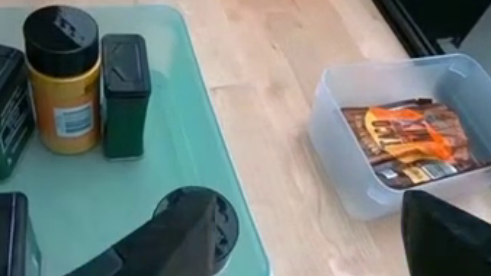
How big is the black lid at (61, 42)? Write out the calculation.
Actual size ≈ 4.7 cm
Endpoints: (61, 6), (61, 77)
Size in the image = 77 - 6 = 71 px
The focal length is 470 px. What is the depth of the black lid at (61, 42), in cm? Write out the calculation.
Depth = focal length × actual size / size in the image = 470 × 4.7 / 71 = 31.1 cm
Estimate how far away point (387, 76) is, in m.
0.444
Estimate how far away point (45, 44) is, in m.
0.282
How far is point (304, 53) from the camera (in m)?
0.511
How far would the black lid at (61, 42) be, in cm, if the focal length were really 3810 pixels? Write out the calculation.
Depth = focal length × actual size / size in the image = 3810 × 4.7 / 71 = 252.2 cm
